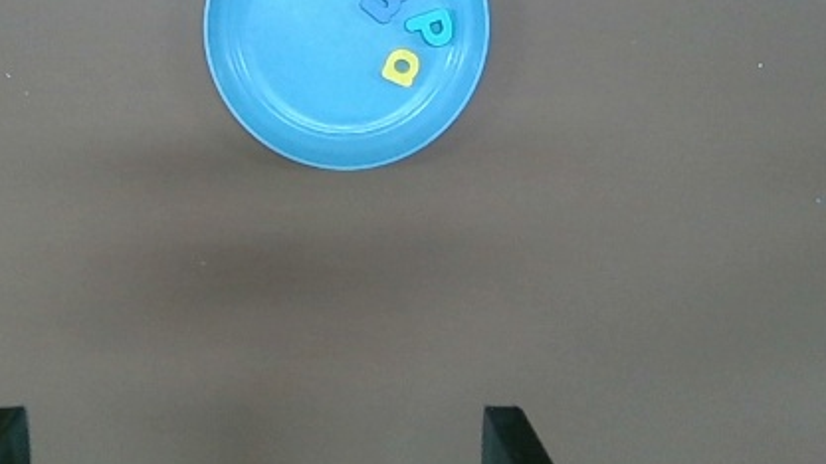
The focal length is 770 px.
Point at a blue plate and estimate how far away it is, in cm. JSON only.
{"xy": [347, 14], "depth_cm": 54.7}
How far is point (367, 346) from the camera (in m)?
0.606
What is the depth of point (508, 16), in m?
0.553
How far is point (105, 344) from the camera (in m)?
0.606
